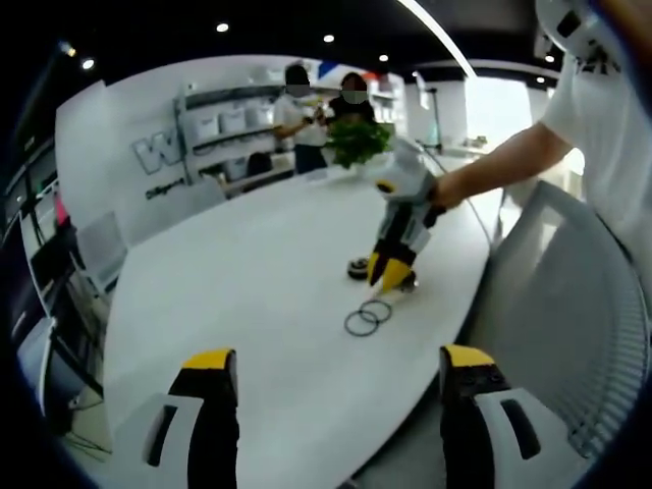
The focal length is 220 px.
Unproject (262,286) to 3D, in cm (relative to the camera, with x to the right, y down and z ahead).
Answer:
(-12.5, 6.5, 36.8)

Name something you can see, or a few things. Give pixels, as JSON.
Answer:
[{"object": "mesh chair", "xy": [569, 306]}]

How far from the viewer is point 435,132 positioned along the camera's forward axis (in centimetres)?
187.2

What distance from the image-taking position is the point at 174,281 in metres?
0.418

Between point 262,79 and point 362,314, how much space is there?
2635 millimetres

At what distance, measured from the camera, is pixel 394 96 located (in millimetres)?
3681

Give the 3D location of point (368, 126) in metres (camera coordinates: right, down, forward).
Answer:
(0.159, -0.553, 0.853)

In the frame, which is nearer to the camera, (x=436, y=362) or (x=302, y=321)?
(x=436, y=362)

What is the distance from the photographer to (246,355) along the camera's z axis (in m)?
0.241

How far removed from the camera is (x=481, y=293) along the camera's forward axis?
0.290 meters

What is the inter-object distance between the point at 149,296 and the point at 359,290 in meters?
0.484

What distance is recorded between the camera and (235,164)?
2.105 m

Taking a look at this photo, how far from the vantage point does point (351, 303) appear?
30.8 cm

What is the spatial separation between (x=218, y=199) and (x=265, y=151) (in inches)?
71.61

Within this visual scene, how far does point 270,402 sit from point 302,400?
3.5 cm

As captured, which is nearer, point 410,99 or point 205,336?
point 205,336

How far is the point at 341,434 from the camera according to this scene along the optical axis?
0.148 meters

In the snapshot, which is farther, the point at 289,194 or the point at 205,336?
the point at 289,194
